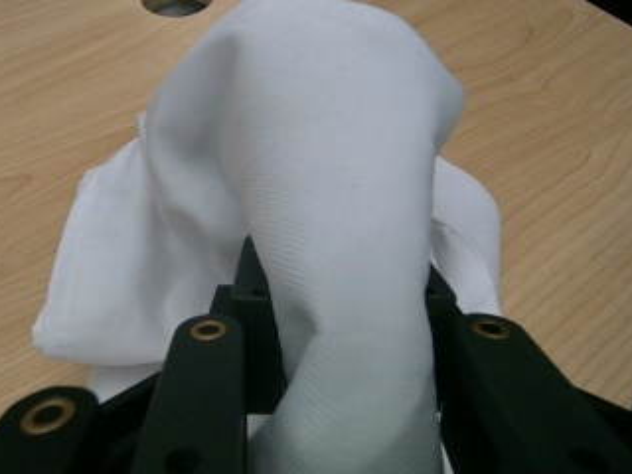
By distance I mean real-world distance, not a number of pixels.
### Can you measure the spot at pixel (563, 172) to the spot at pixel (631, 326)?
Estimated: 8.4 cm.

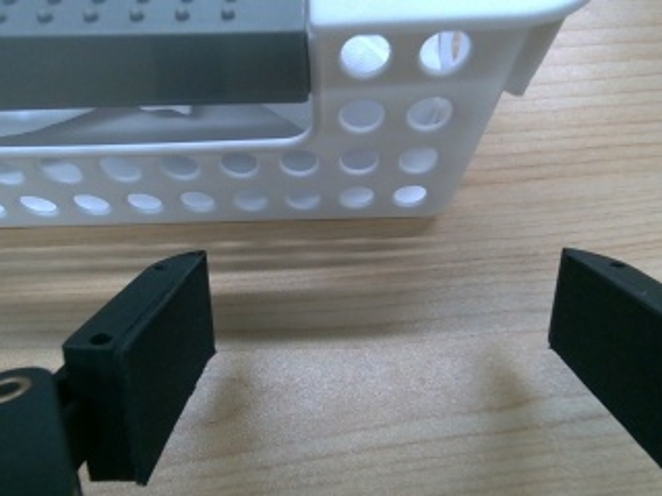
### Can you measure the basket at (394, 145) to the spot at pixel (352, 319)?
Estimated: 4.8 cm.

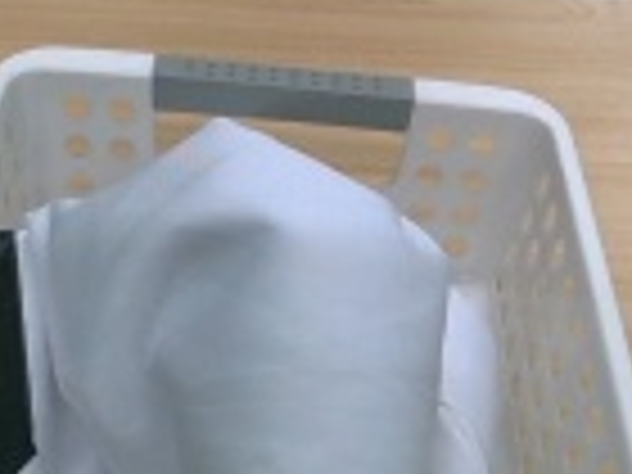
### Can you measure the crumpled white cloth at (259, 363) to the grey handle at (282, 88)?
Estimated: 13.8 cm.

